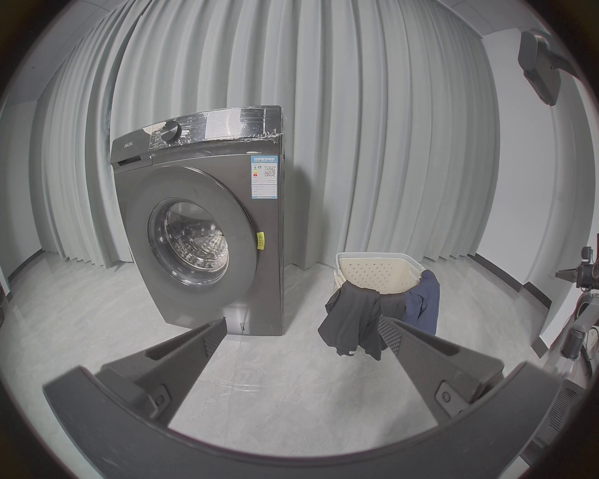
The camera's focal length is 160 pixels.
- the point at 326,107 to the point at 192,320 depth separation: 18.9 cm
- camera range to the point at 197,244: 52.3 cm
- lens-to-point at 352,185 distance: 94.2 cm
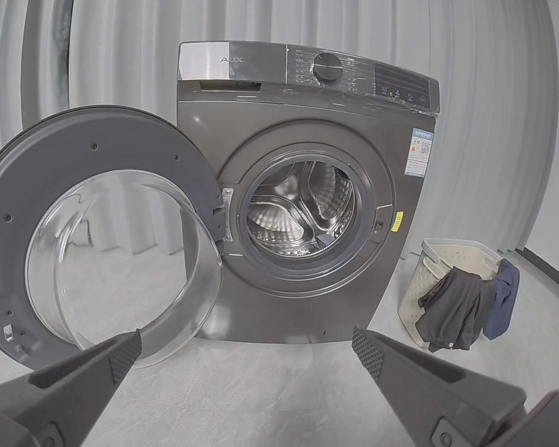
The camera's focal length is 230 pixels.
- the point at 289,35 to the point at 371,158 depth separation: 29.4 cm
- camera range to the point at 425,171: 51.3 cm
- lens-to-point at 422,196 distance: 118.5 cm
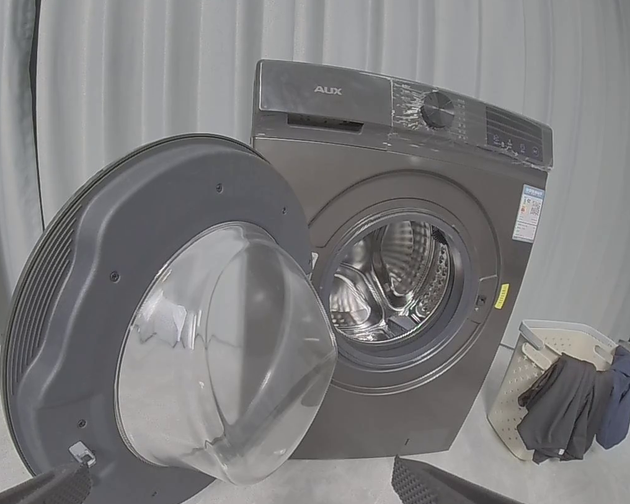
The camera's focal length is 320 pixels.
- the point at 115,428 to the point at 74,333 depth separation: 3.5 cm
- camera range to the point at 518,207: 61.9 cm
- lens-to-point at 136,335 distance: 22.1 cm
